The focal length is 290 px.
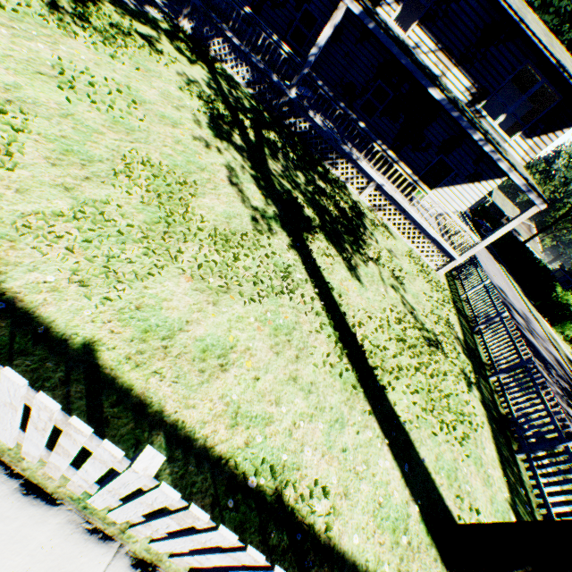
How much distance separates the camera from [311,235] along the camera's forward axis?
7.38 m

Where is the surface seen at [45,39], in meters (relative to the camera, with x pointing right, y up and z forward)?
(-4.55, 4.65, 5.40)

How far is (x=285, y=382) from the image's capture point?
159 inches

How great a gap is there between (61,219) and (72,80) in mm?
3574

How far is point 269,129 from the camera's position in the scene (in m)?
10.6

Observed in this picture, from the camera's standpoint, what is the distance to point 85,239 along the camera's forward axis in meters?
3.48

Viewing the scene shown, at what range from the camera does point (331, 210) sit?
9.30 m

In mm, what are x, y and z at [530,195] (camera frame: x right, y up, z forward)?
(9034, 3353, 10570)

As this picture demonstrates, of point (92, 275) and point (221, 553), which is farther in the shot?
point (92, 275)

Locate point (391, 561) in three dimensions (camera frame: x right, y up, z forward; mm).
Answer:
(1266, -3295, 3418)

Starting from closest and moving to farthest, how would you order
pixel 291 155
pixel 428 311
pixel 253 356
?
pixel 253 356, pixel 428 311, pixel 291 155

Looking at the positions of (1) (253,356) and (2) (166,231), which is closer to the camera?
(1) (253,356)

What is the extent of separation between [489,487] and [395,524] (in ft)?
10.4

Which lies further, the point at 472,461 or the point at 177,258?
the point at 472,461

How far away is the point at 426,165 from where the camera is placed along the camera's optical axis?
1545cm

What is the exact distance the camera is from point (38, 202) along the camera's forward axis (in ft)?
11.1

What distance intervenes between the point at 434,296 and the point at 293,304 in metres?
7.78

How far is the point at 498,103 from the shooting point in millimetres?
17016

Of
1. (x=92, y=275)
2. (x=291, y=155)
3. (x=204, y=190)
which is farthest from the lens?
(x=291, y=155)

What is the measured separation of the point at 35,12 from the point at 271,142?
19.8ft

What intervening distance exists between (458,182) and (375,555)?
17.0 m

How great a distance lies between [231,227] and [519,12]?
16092 mm

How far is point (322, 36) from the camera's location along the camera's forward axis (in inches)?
404
